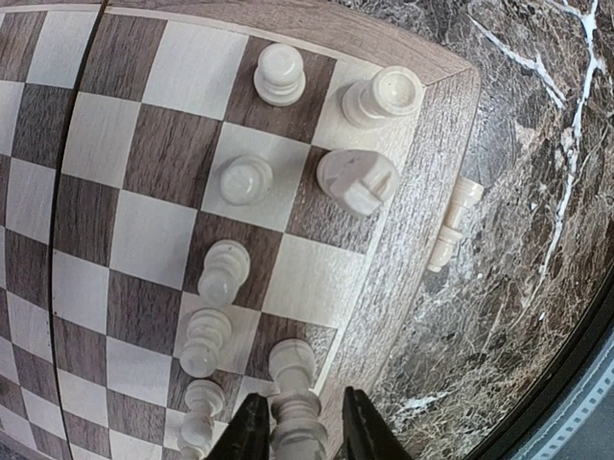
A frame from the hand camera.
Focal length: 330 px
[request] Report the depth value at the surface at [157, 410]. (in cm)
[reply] 12.5 cm from the camera.
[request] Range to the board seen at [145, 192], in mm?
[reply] It's 104 mm away.
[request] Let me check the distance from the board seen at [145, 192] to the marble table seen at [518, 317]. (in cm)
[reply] Best guess: 19.5 cm.
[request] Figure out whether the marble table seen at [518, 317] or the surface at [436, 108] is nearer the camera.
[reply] I'd say the surface at [436, 108].
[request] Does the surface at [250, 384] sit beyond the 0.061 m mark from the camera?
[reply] Yes.
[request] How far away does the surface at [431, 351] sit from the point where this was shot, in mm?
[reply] The camera is 155 mm from the surface at [431, 351].
